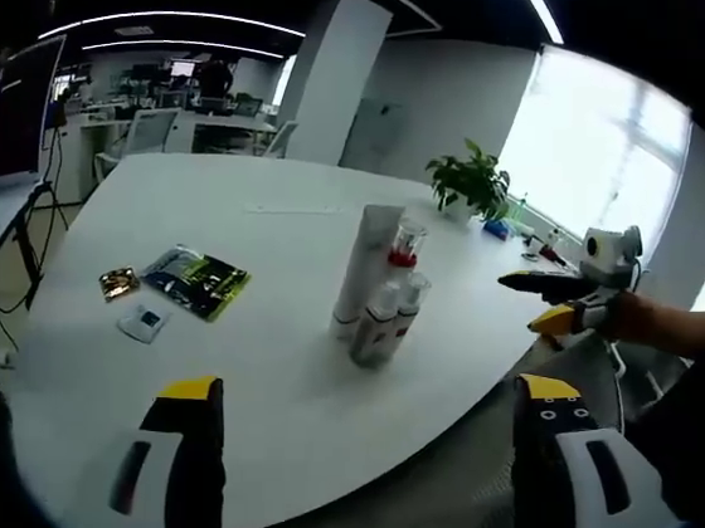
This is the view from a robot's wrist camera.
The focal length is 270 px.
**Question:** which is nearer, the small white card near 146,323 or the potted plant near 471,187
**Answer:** the small white card

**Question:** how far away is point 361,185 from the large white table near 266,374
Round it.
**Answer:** 39 in

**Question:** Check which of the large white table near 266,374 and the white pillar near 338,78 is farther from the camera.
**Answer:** the white pillar

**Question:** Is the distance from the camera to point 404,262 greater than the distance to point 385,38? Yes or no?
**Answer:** no

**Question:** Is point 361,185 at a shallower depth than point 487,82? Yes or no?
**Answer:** yes

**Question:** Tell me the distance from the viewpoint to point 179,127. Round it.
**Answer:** 66 in

